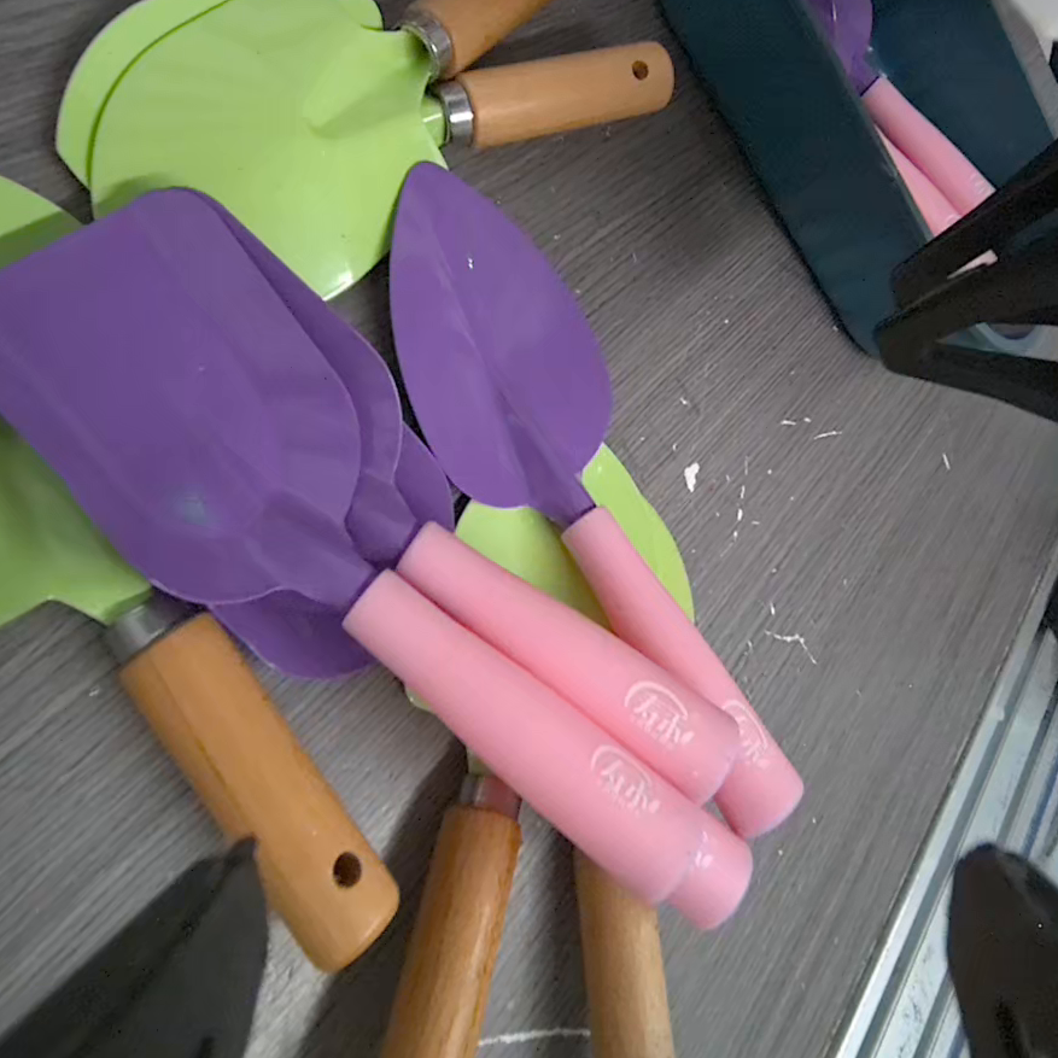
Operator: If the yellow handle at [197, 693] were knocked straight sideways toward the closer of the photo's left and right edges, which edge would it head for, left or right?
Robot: Left
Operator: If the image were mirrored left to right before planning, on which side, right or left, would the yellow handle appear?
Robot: Right
